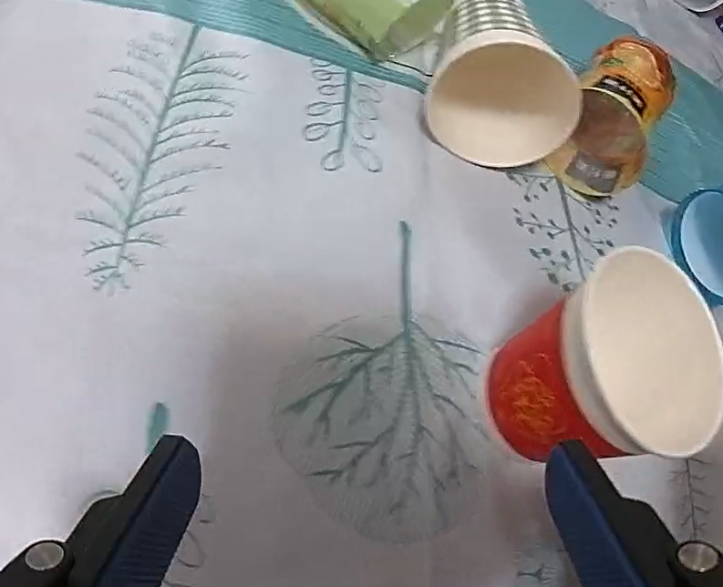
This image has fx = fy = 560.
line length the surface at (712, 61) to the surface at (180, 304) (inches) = 30.0
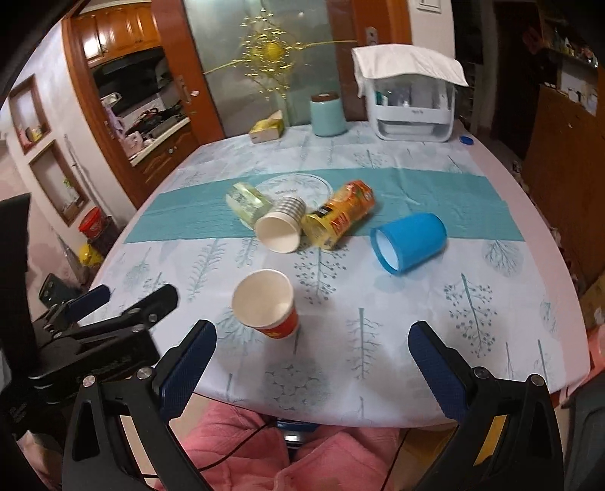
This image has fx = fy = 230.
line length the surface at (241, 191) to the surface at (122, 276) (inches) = 16.6
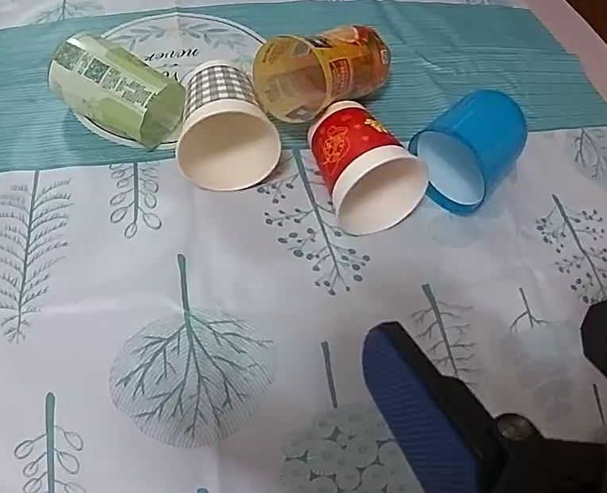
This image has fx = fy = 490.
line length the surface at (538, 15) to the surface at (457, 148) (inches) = 18.4
